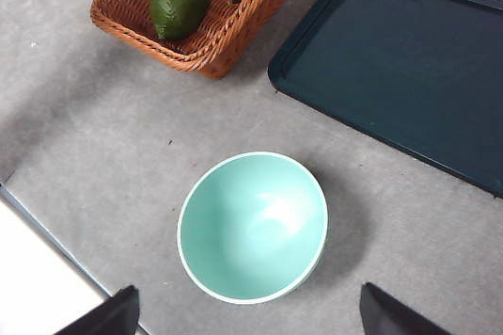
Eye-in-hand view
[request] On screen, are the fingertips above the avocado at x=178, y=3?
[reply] no
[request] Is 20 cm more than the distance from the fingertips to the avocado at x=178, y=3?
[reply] no
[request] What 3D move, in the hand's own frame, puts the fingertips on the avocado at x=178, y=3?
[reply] 7.3 cm left, 9.9 cm up, 37.8 cm forward
